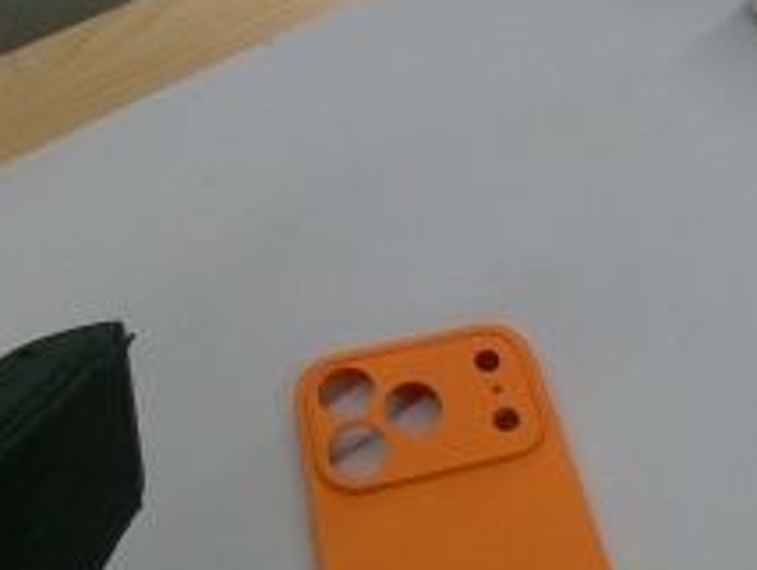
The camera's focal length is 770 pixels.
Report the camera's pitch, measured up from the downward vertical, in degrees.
About 35 deg.
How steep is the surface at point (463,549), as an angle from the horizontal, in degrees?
About 0 deg.
